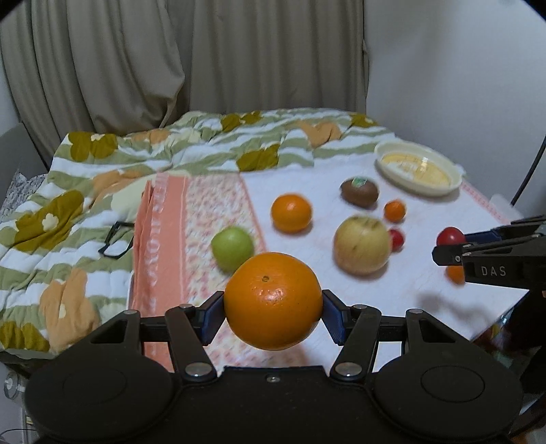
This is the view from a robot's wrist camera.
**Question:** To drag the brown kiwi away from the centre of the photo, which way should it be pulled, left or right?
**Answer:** right

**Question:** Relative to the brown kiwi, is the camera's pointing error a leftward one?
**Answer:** yes

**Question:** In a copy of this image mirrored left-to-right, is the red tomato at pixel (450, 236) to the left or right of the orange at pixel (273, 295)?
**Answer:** left

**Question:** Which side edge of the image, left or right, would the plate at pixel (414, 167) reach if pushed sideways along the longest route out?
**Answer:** left

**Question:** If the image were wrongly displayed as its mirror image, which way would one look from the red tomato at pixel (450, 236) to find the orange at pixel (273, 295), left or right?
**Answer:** right

